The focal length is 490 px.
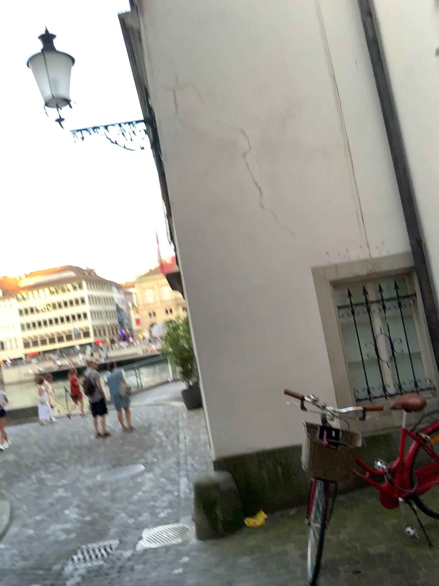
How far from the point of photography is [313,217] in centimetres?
465

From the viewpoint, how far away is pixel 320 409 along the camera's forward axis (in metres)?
3.08

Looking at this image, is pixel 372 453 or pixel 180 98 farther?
pixel 180 98

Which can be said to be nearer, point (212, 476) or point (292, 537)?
point (292, 537)

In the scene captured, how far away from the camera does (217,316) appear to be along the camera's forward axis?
4605 millimetres

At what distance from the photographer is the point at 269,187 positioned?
469 centimetres

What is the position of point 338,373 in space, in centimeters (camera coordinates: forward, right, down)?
(458, 112, 81)

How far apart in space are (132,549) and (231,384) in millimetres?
1642

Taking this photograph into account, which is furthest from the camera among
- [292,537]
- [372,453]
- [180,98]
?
[180,98]

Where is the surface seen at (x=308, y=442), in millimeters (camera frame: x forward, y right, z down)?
(2918, 539, 926)

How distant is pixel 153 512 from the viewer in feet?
15.8

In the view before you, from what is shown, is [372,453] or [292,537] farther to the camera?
[372,453]

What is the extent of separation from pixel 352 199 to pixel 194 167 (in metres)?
1.54

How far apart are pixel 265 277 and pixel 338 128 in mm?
1613

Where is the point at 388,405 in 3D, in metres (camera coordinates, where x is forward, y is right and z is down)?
(3.20, 1.12, 0.78)

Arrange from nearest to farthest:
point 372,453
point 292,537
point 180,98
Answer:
point 292,537
point 372,453
point 180,98

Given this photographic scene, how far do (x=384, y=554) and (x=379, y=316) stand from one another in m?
2.24

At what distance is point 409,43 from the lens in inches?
152

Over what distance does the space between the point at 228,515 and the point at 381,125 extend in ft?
12.5

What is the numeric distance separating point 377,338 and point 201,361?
173 cm

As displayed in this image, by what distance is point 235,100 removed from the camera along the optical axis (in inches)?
189

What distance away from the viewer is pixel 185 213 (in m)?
4.70

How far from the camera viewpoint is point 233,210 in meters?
4.68
